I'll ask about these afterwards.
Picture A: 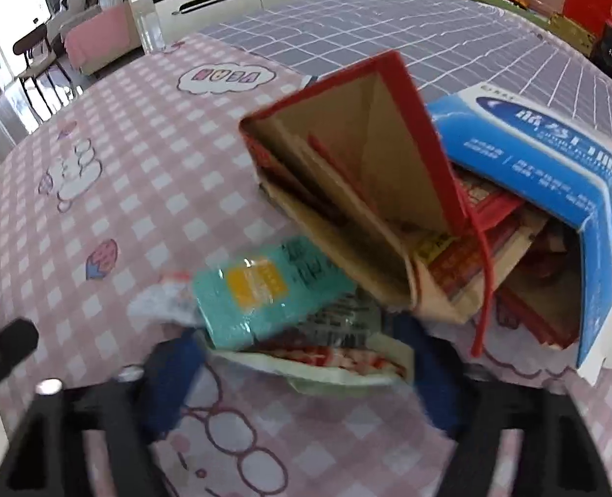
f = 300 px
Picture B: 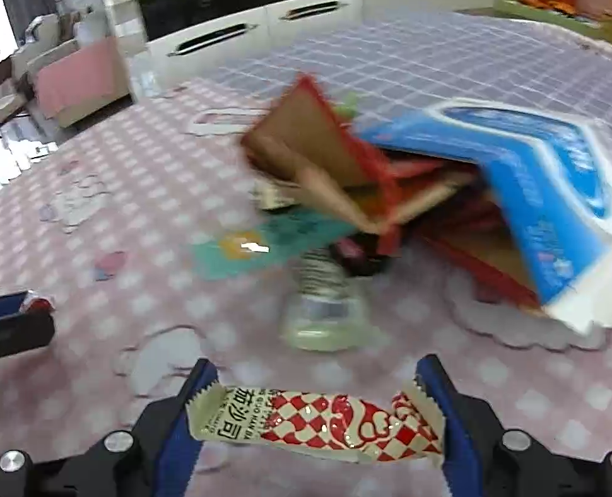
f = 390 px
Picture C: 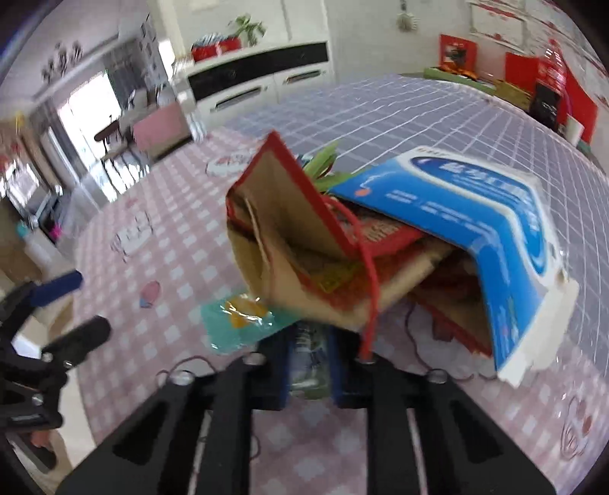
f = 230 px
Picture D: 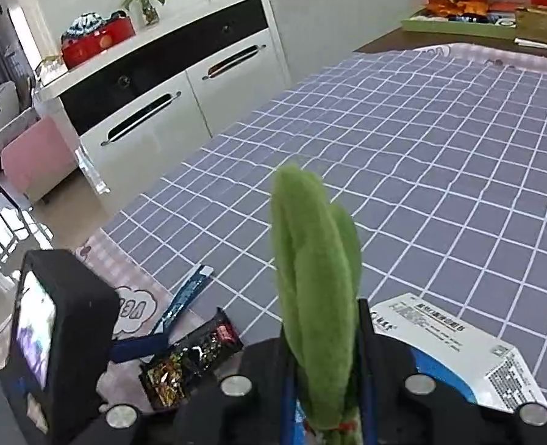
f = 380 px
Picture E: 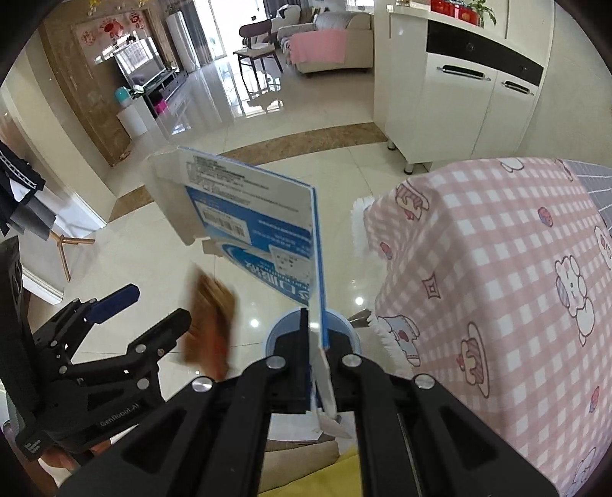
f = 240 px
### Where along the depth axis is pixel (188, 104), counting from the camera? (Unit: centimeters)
Approx. 219.6 cm

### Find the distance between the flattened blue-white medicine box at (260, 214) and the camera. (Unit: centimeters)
Approx. 12.3 cm

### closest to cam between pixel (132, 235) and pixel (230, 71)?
Pixel (132, 235)

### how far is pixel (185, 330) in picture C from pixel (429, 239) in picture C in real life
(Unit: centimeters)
Approx. 15.4 cm

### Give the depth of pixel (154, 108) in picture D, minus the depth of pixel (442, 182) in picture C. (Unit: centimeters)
108.0 cm

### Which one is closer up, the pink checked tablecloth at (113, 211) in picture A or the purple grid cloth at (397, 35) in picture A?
The pink checked tablecloth

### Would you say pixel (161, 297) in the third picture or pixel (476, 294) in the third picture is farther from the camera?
Pixel (161, 297) in the third picture

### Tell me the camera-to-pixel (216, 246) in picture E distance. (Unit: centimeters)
Approx. 17.5 cm

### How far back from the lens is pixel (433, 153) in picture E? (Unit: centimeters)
Approx. 102.3 cm

